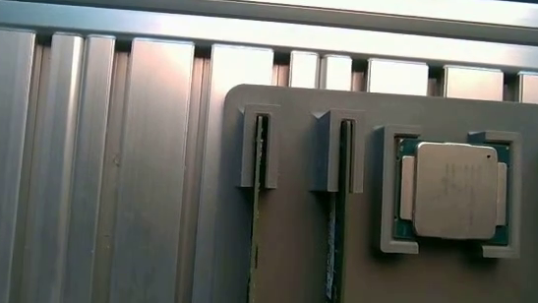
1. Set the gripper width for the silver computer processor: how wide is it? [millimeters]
38
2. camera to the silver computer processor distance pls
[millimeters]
172
